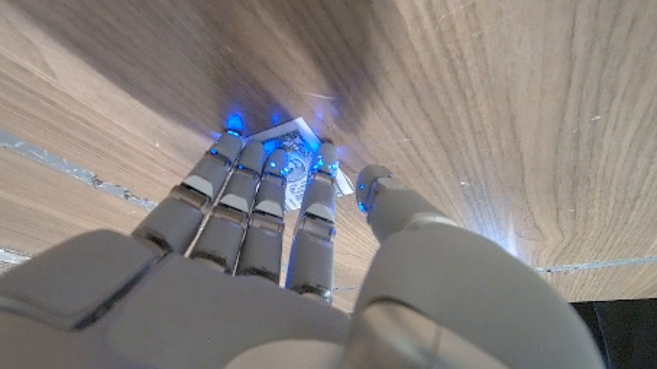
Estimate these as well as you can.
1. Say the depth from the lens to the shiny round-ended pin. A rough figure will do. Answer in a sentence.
I don't see the shiny round-ended pin anywhere in the frame.
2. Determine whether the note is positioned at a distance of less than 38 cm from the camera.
yes
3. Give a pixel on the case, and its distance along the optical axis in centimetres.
I can't find the case in this picture.
